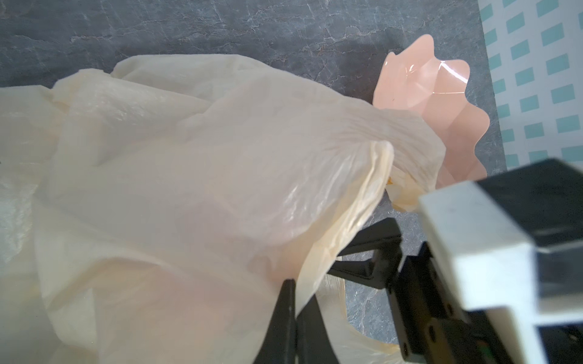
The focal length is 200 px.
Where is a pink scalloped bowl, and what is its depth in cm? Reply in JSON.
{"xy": [422, 84], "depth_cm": 36.0}
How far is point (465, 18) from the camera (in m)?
0.48
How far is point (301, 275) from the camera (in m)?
0.09
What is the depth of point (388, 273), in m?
0.18
